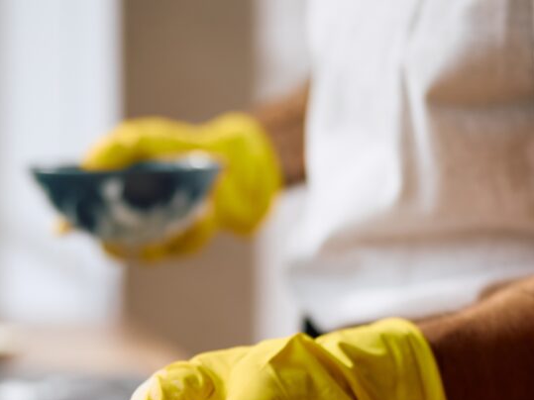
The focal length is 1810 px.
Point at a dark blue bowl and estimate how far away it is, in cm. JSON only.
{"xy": [133, 198], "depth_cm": 153.2}
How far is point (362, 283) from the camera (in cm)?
148.5
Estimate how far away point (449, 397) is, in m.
1.152
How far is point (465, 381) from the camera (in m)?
1.154
